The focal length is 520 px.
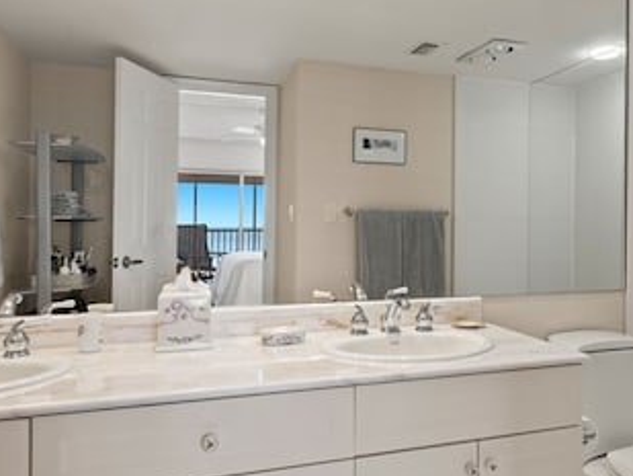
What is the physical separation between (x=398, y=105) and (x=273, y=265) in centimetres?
72

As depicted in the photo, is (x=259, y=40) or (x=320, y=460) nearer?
(x=320, y=460)

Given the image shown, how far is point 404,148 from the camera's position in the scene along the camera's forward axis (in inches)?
72.3

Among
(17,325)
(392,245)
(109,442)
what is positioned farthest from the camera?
(392,245)

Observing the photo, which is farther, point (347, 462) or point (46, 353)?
point (46, 353)

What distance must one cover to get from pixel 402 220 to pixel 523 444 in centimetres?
83

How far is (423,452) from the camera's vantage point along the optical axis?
1257 mm

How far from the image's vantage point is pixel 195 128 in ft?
5.61

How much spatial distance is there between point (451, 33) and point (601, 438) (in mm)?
1536

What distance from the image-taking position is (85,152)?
1.65m

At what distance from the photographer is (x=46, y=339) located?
1.59 meters

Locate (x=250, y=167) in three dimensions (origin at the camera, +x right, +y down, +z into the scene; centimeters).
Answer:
(-20, -23, 174)

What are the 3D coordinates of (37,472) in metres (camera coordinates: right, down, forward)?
(-0.52, 0.45, 1.09)

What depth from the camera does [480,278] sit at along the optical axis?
6.23ft

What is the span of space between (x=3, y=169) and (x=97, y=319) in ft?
1.64

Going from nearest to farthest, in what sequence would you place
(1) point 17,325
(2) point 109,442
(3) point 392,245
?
1. (2) point 109,442
2. (1) point 17,325
3. (3) point 392,245

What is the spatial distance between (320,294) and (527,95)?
1.12m

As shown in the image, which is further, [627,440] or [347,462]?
[627,440]

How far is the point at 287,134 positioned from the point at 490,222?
83 cm

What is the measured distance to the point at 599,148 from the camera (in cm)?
197

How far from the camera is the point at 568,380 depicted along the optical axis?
4.40 ft

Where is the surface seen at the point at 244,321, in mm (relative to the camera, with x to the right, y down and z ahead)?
(-213, 263, 1704)

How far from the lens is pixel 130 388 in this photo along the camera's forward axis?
117 cm
